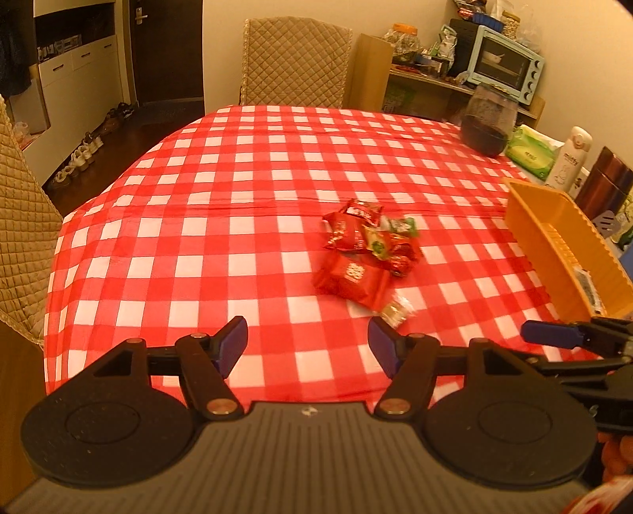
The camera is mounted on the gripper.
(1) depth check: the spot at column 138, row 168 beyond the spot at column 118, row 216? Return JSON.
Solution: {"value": true}
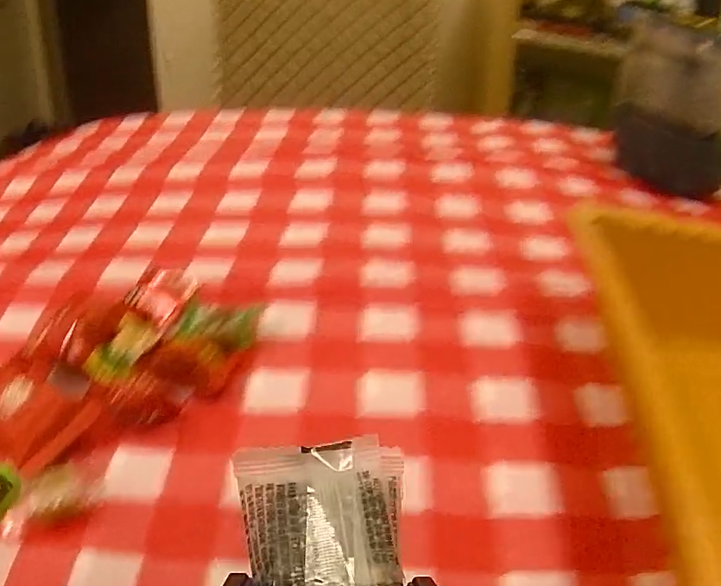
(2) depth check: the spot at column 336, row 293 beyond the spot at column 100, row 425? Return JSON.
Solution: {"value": true}
